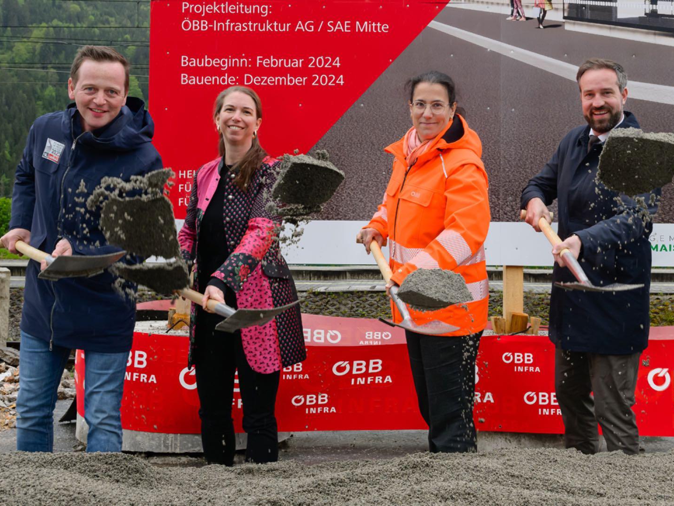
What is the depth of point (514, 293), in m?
4.137
